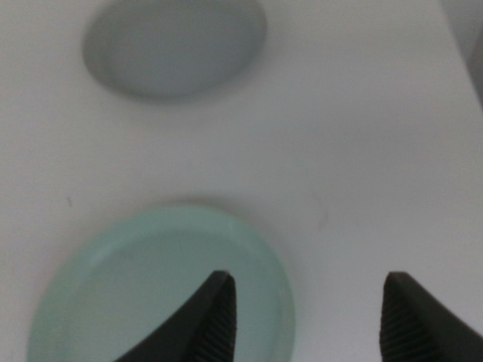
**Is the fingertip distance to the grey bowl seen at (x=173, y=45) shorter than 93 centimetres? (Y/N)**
Y.

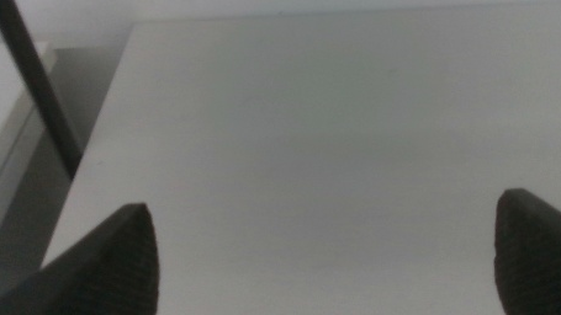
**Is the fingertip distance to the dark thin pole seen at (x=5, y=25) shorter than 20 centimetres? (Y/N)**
N.

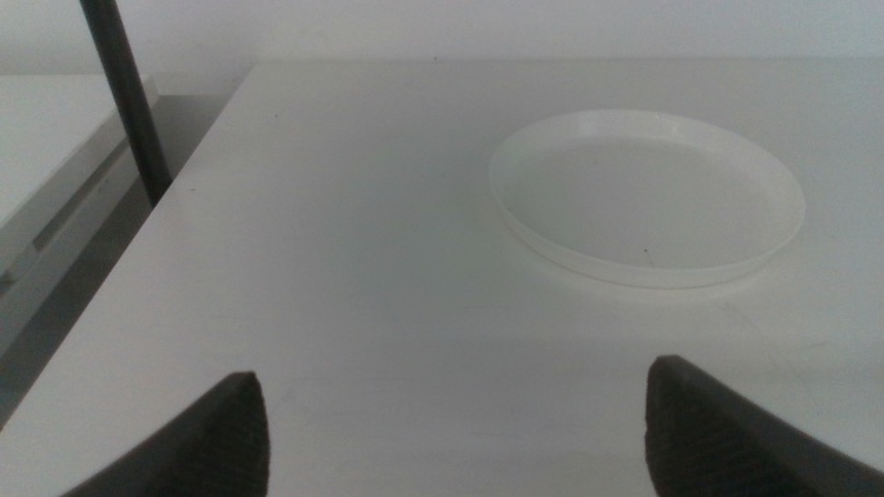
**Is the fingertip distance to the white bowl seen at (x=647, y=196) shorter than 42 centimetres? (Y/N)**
Y.

